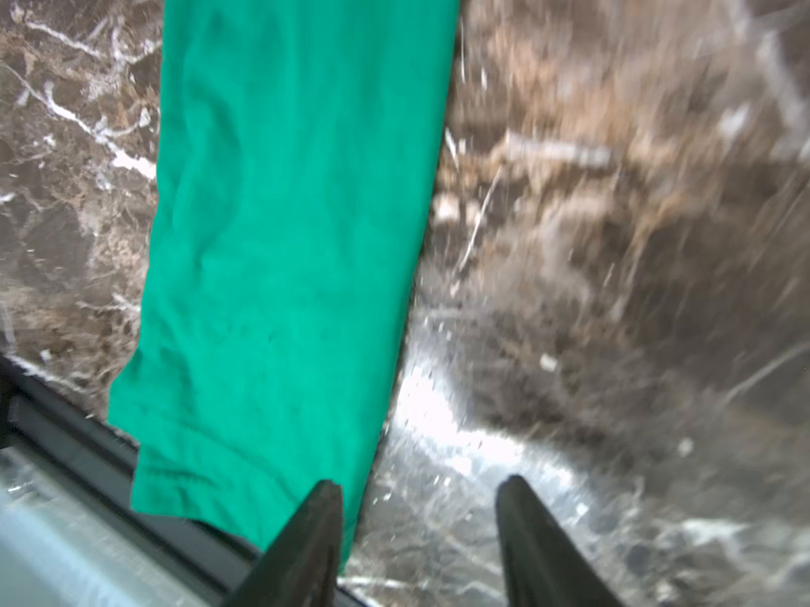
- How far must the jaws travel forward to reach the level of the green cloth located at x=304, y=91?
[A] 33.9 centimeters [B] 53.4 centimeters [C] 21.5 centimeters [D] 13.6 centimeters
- D
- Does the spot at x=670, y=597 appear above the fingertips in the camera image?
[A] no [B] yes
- A
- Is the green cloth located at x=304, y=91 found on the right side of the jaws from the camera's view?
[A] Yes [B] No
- B
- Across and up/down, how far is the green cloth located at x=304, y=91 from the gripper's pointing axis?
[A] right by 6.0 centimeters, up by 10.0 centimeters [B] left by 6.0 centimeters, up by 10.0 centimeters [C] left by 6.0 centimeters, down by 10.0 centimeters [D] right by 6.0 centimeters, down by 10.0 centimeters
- B
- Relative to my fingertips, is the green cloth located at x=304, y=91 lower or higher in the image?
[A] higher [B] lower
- A
